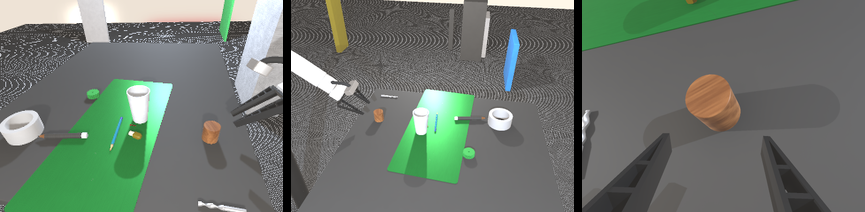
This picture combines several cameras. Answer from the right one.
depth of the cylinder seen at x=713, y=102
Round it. 15cm
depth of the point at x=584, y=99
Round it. 27cm
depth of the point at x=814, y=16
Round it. 22cm
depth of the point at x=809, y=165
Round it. 16cm
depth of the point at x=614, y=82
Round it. 27cm
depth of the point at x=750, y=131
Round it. 18cm
